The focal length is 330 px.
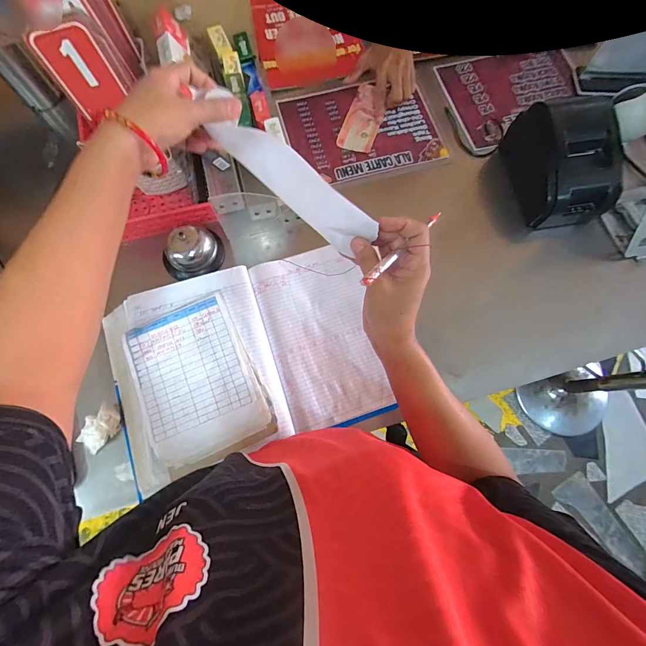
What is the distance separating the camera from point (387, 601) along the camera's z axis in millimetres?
172

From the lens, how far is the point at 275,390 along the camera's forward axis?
18.19 inches

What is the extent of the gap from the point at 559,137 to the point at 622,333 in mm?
343

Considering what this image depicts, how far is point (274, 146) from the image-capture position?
343mm

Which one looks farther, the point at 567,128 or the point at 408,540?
the point at 567,128

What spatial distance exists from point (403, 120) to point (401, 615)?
71.1 cm

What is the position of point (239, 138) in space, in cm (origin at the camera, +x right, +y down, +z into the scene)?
(-9.0, -19.9, 35.7)

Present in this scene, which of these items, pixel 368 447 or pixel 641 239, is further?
pixel 641 239

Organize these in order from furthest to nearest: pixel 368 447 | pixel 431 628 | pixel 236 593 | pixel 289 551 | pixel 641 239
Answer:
pixel 641 239 → pixel 368 447 → pixel 289 551 → pixel 236 593 → pixel 431 628

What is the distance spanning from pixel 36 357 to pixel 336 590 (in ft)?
0.95

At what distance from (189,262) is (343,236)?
287 millimetres

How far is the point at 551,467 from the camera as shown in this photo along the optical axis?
4.263ft

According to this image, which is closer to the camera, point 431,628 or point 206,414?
point 431,628

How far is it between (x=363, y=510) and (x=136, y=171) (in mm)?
345

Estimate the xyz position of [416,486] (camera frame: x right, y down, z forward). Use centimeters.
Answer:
(6.9, 12.0, 24.2)

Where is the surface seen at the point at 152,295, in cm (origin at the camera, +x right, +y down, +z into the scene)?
(-25.6, -4.1, 49.5)

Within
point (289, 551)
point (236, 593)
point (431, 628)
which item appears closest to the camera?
point (431, 628)

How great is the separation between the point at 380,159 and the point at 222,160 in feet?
0.93

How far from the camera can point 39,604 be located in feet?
0.55

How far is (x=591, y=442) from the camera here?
4.360 ft

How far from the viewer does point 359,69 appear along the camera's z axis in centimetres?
60.0

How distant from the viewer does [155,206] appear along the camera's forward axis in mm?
566

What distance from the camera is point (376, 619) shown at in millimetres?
165
